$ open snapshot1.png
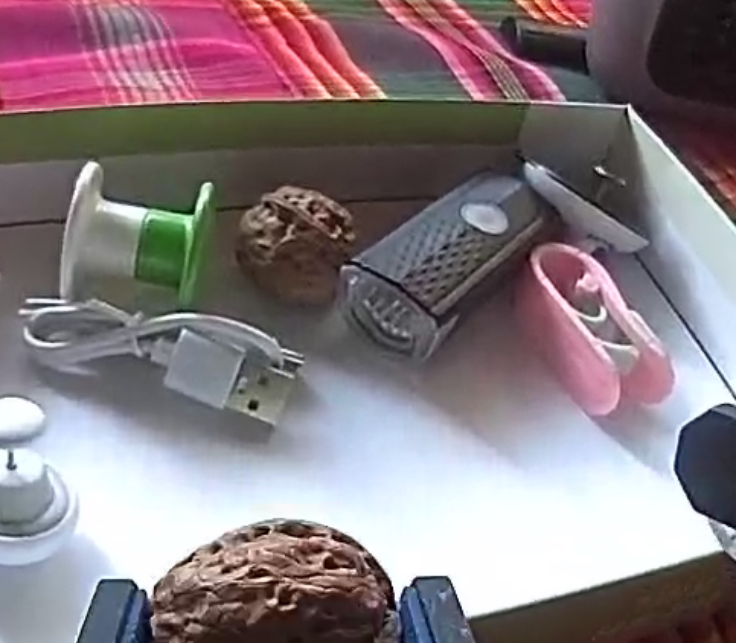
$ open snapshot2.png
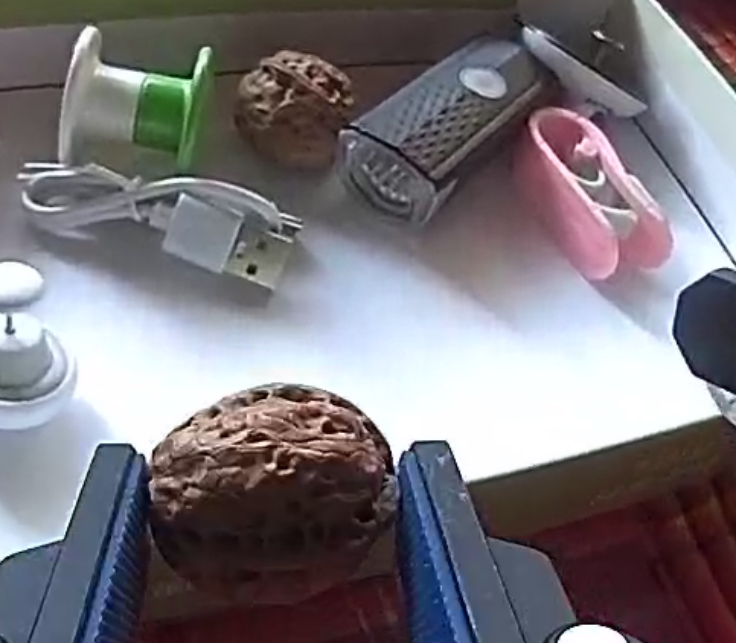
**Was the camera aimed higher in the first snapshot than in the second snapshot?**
yes

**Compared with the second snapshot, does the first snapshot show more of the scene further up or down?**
up

